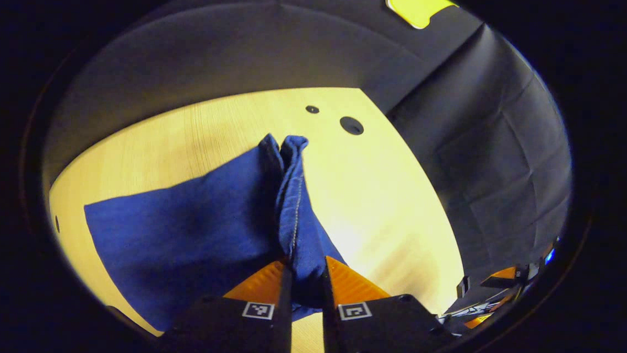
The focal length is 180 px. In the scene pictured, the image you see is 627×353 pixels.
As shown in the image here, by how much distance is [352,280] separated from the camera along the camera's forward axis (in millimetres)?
97

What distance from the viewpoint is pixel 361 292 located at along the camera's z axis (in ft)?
0.271

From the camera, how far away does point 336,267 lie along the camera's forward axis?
117 mm

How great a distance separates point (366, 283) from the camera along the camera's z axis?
92 mm

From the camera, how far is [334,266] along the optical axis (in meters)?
0.120

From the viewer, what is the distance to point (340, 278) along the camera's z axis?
0.331 ft

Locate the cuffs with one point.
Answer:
(286, 143)
